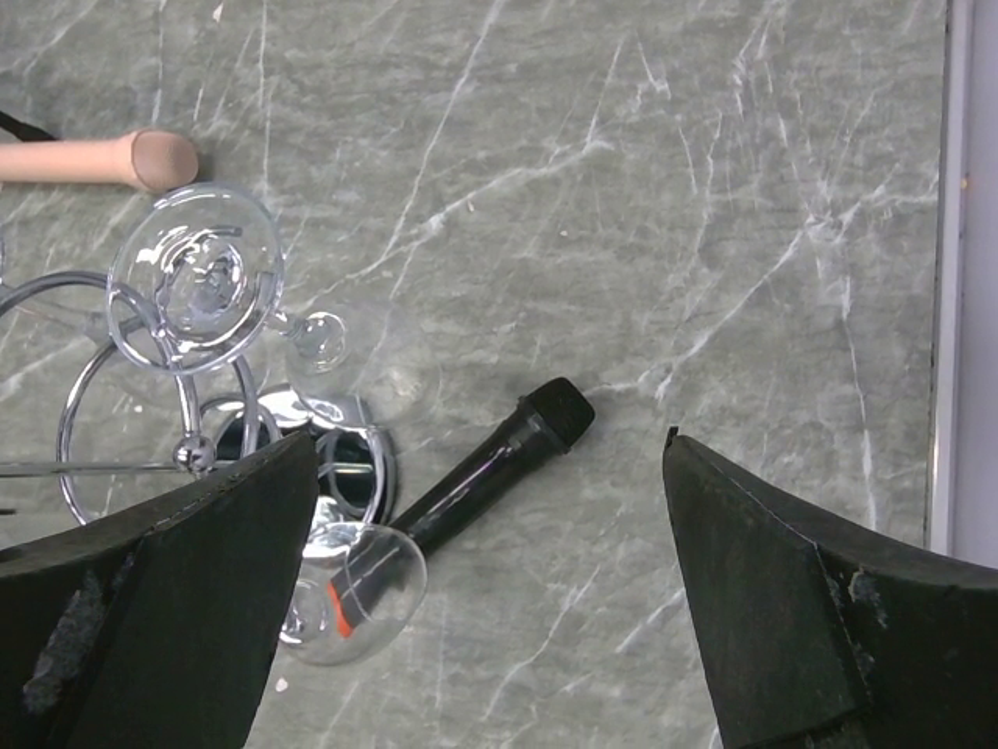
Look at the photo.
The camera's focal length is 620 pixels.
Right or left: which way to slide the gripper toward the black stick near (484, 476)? Confirmed: left.
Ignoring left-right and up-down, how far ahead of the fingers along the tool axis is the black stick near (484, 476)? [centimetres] Around 12.9cm to go.
